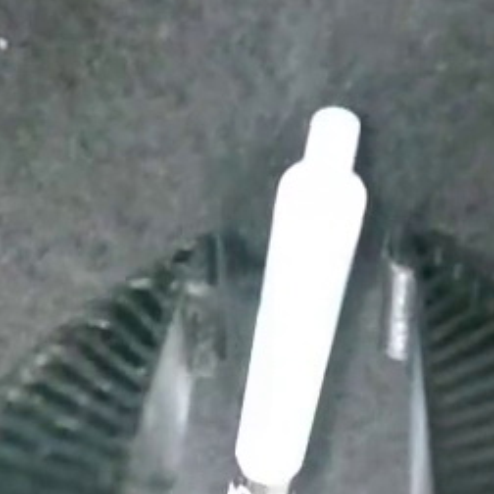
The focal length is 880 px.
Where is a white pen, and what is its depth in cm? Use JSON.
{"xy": [322, 197], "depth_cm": 11.5}
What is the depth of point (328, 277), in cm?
12.1
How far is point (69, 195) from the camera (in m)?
0.120
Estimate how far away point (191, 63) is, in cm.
10.7
